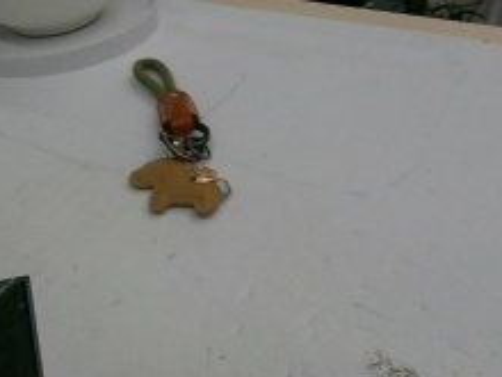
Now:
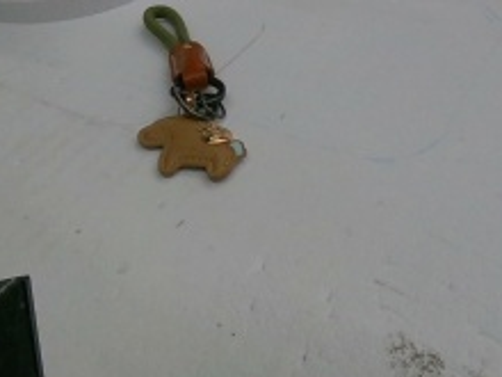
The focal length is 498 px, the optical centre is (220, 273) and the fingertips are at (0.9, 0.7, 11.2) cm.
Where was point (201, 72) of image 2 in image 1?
[187, 117]
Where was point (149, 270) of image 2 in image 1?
[142, 301]
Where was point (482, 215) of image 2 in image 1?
[450, 241]
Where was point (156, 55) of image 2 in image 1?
[145, 104]
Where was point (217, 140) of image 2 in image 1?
[204, 179]
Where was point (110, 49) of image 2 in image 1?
[102, 98]
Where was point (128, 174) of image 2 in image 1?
[121, 213]
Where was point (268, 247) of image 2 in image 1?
[253, 276]
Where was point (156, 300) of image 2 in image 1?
[149, 328]
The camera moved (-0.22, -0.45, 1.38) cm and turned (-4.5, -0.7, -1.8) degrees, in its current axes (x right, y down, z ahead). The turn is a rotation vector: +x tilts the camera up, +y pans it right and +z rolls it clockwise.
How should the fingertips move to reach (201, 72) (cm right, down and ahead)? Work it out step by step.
Match in image 1: (187, 117)
Lens distortion: small
Corrected for the turn = (187, 117) rotated by (4.5, 0.7, 1.8) degrees = (198, 72)
Shift in x = 198 - 201 = -3 px, too small to triangulate
Estimated depth ≈ 26.7 cm
Right of the camera = (x - centre x) · depth / focal length = (201 - 220) · 26.7 / 498 = -1.0 cm
Down from the camera = (y - centre y) · depth / focal length = (72 - 273) · 26.7 / 498 = -10.8 cm
From the fingertips = (right, down, depth) - fingertips = (-1.0, -10.8, 26.7) - (0.9, 0.7, 11.2) = (-1.9, -11.5, 15.5) cm
Would closing now pinch that exact spot? no
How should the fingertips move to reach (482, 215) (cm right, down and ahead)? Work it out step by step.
Match in image 1: (450, 241)
Lens distortion: small
Corrected for the turn = (450, 241) rotated by (4.5, 0.7, 1.8) degrees = (461, 209)
Shift in x = 461 - 482 = -21 px
Pixels from centre = 461 - 220 = 241 px
Depth = (focal length · move right - pixels from centre · move ahead) / shift = (498 · (-0.22) - 241 · 1.38) / (-21) = (-109.56 - 332.58) / (-21) = -442.14 / (-21) = 21.1 cm
Right of the camera = (x - centre x) · depth / focal length = (482 - 220) · 21.1 / 498 = 11.1 cm
Down from the camera = (y - centre y) · depth / focal length = (215 - 273) · 21.1 / 498 = -2.5 cm
From the fingertips = (right, down, depth) - fingertips = (11.1, -2.5, 21.1) - (0.9, 0.7, 11.2) = (10.2, -3.2, 9.9) cm
Would closing now pinch that exact spot? no
